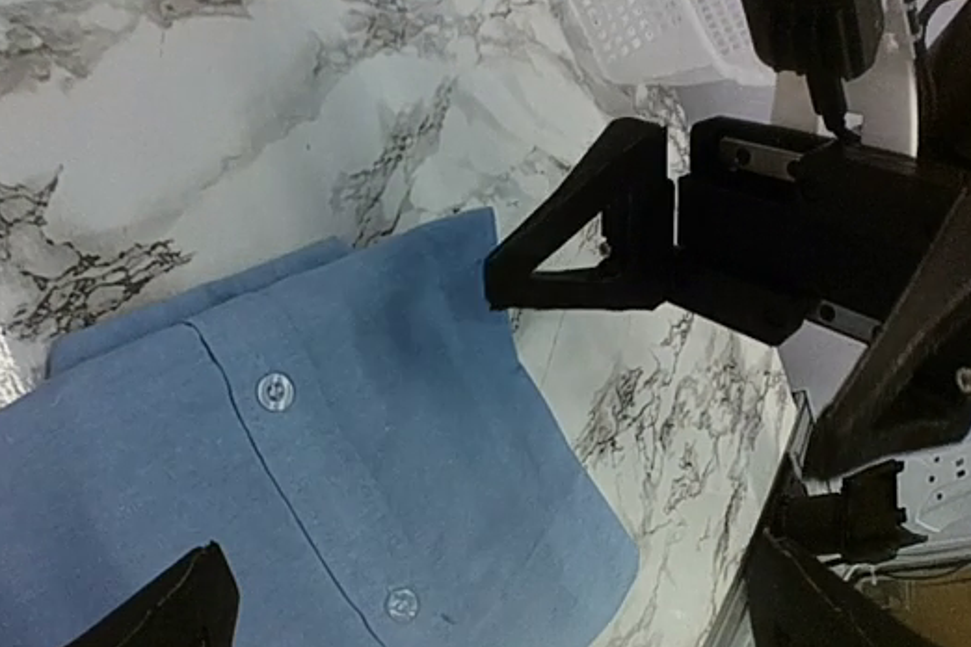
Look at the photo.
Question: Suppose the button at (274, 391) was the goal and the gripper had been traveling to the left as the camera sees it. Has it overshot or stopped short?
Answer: stopped short

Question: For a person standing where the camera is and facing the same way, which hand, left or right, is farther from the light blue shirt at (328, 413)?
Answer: right

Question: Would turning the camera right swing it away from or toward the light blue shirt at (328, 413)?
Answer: away from

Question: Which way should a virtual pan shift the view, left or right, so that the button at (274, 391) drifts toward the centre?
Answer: left

